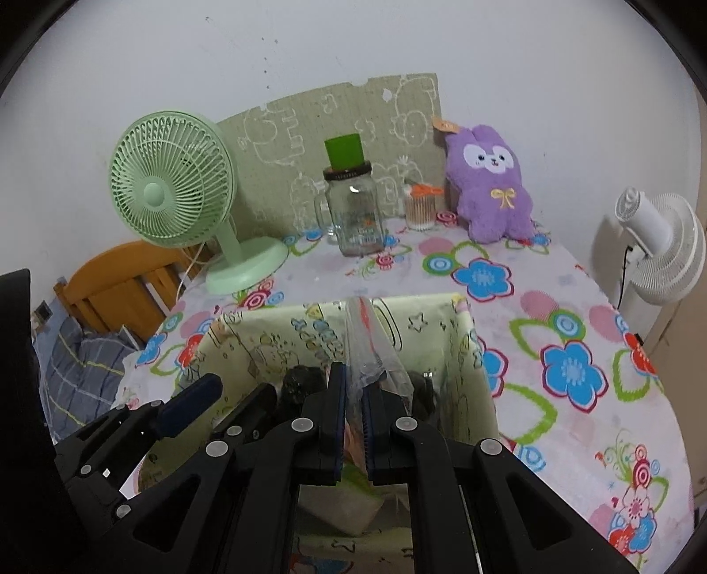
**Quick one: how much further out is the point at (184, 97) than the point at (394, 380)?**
224 mm

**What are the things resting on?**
A table with a floral tablecloth

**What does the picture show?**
A black gripper holds a clear plastic bag over a fabric-lined box on a flowery tablecloth, with a green fan, a glass jar and a purple plush toy behind it.

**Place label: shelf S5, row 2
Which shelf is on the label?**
The label says shelf S5.

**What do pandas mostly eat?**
Pandas mostly eat bamboo.

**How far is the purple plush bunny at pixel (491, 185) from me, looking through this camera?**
352 mm

